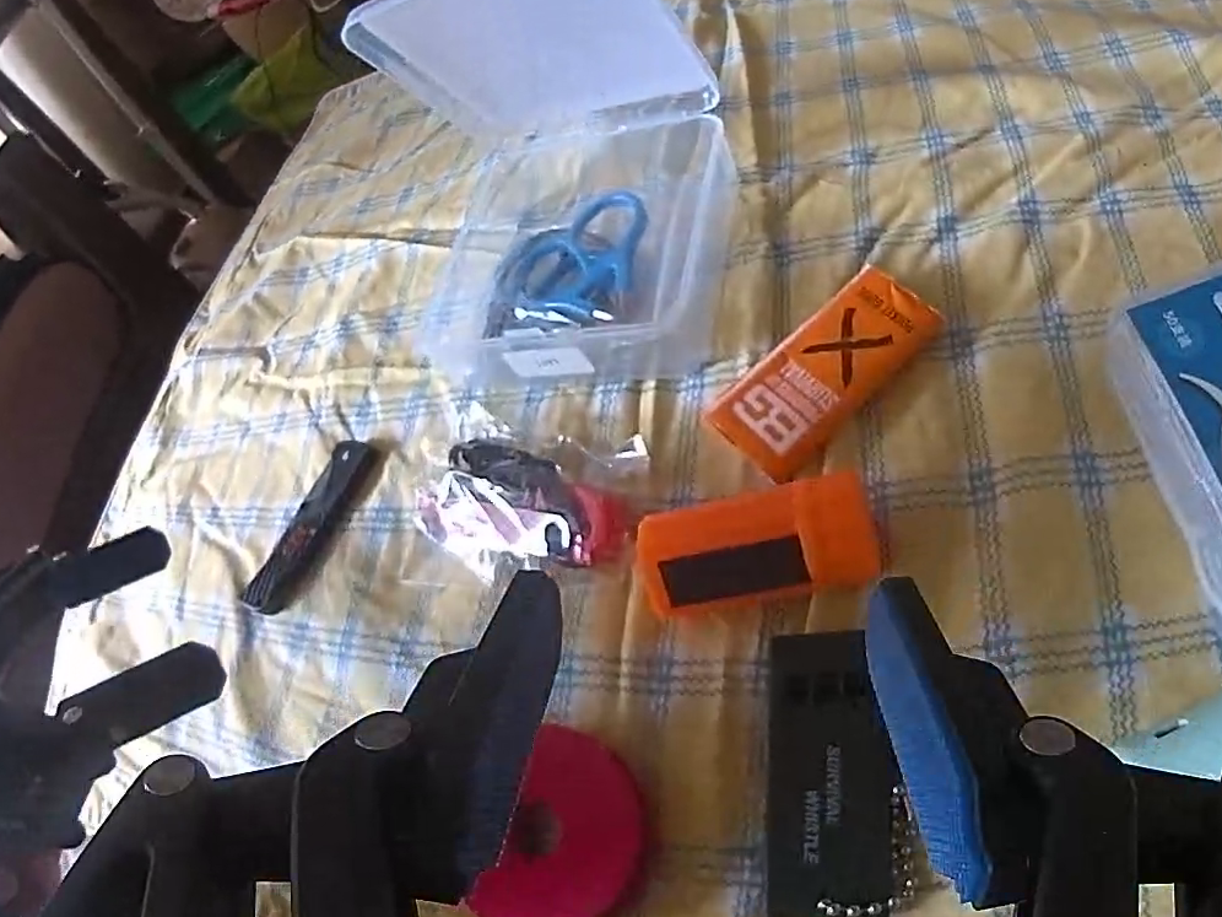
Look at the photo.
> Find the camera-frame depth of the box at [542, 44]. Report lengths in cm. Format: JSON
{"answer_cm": 23.7}
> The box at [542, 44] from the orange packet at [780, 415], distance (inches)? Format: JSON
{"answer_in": 5.9}
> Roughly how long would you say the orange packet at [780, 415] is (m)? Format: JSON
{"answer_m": 0.067}
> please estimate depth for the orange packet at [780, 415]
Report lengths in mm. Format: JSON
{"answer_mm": 209}
